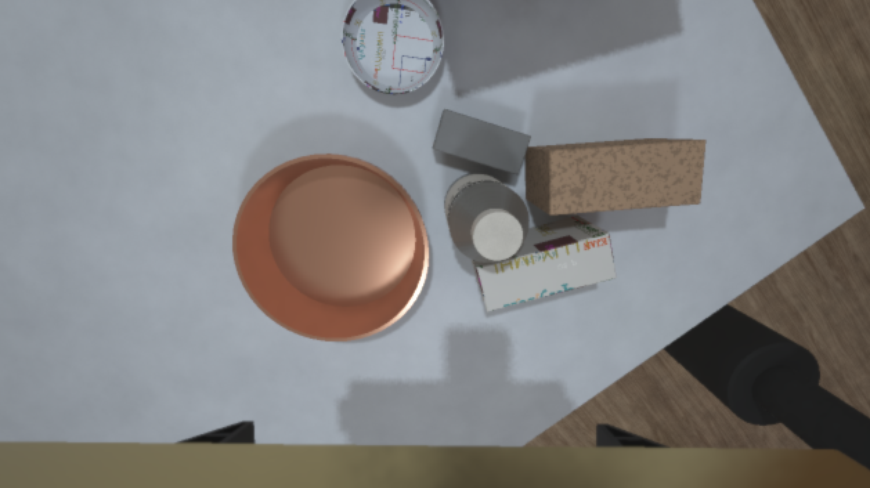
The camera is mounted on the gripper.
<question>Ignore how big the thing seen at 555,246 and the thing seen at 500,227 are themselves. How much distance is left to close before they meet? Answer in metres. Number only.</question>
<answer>0.005</answer>
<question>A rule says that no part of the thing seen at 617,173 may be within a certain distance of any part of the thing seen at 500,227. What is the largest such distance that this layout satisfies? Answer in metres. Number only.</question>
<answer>0.016</answer>
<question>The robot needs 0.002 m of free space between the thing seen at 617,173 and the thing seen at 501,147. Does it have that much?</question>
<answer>yes</answer>
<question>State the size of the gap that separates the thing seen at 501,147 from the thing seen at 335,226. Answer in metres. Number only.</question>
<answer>0.036</answer>
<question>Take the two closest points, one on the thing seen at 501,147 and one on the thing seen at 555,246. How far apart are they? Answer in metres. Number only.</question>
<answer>0.052</answer>
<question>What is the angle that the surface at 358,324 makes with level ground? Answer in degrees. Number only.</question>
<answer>82</answer>
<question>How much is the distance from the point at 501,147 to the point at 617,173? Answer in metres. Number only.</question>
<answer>0.087</answer>
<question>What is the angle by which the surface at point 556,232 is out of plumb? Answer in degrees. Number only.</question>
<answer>0</answer>
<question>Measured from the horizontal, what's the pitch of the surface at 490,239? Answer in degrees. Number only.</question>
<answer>0</answer>
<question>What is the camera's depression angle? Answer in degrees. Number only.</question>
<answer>76</answer>
